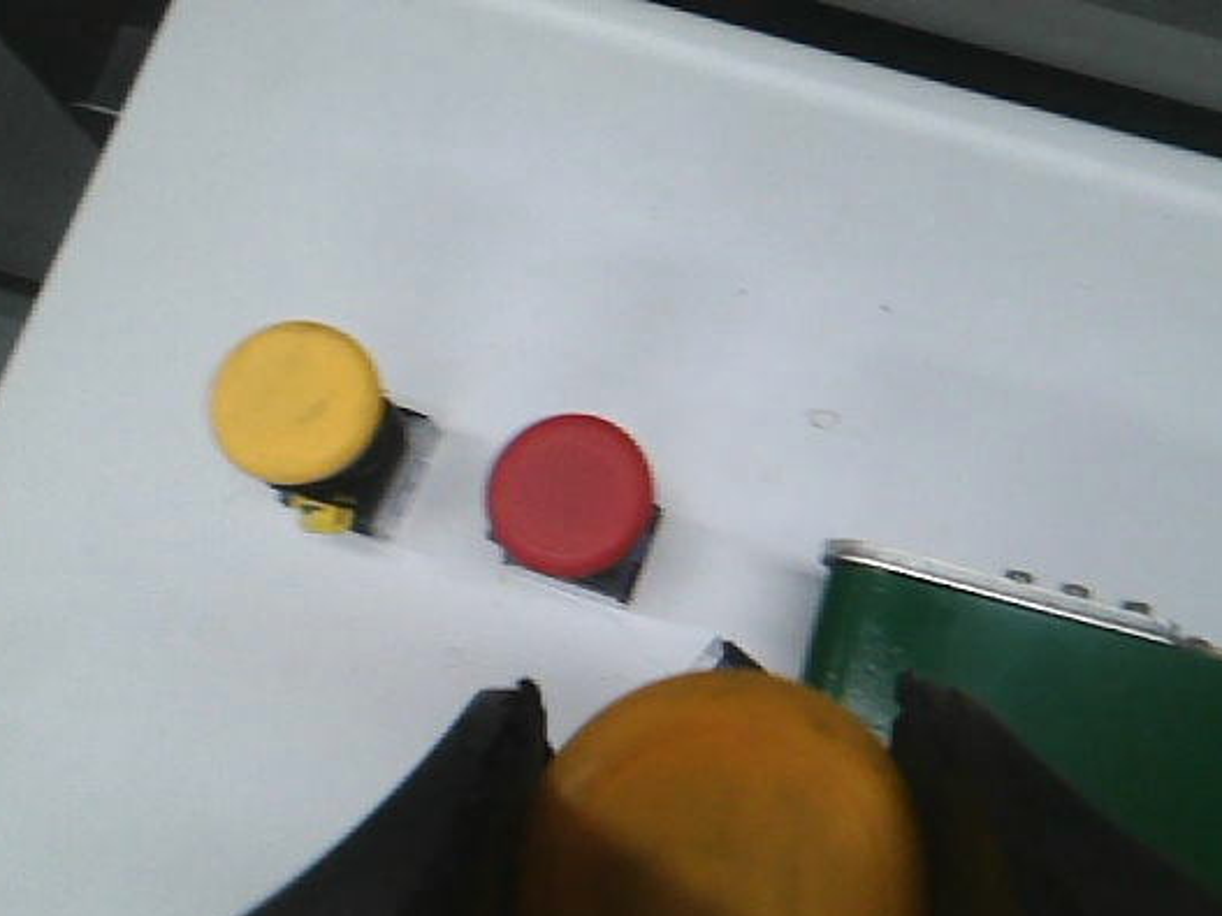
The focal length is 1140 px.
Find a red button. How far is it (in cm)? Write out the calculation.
Pixel: (569, 492)
Endpoints: (488, 496), (652, 496)
Size in pixels = 652 - 488 = 164 px
Real size: about 3.7 cm
Distance from the camera = focal length * real size / size in pixels = 1140 * 3.7 / 164 = 25.7 cm
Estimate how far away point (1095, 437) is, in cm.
34.7
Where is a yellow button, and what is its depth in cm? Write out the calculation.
Pixel: (297, 393)
Endpoints: (219, 442), (374, 364)
Size in pixels = sqrt((374 - 219)^2 + (442 - 364)^2) = 174 px
Real size: about 3.8 cm
Distance from the camera = focal length * real size / size in pixels = 1140 * 3.8 / 174 = 24.9 cm
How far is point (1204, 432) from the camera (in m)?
0.350
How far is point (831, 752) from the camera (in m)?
0.104
